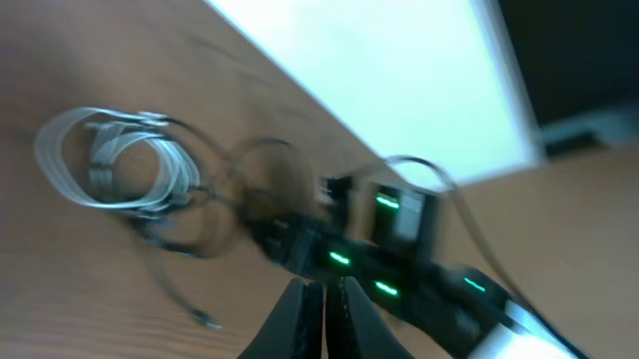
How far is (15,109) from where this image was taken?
11.51 inches

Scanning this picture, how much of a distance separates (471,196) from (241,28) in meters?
0.845

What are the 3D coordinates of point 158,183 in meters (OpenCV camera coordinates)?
(-0.194, 0.004, 0.382)

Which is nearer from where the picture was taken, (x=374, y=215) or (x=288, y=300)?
(x=288, y=300)

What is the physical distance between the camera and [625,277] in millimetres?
775

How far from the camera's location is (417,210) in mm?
302

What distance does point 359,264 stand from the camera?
0.332m

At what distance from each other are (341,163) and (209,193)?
383mm

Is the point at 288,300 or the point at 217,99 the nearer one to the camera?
the point at 288,300

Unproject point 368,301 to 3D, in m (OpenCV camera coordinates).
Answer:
(0.011, 0.029, 0.077)

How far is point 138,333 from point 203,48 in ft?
1.316

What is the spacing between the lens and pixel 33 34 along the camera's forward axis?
0.320 m

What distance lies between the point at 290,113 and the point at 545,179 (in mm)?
800

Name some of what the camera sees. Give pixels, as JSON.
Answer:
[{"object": "cables", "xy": [119, 164]}]

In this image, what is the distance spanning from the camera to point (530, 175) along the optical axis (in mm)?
976

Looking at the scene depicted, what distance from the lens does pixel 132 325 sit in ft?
1.051

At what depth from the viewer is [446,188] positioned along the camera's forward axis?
3.620 feet
